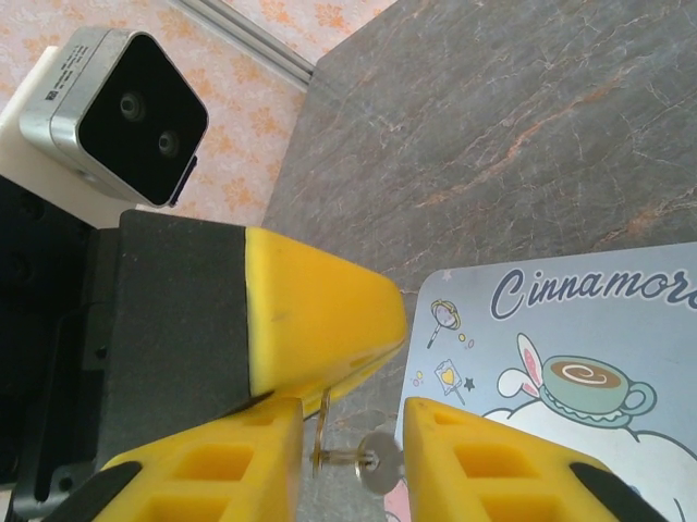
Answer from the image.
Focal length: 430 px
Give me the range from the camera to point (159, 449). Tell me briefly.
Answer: 7 centimeters.
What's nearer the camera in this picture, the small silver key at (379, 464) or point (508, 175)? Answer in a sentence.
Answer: The closer one is the small silver key at (379, 464).
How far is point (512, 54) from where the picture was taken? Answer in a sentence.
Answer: That's 35 centimeters.
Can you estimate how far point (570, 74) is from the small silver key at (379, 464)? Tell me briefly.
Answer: Somewhere around 30 centimeters.
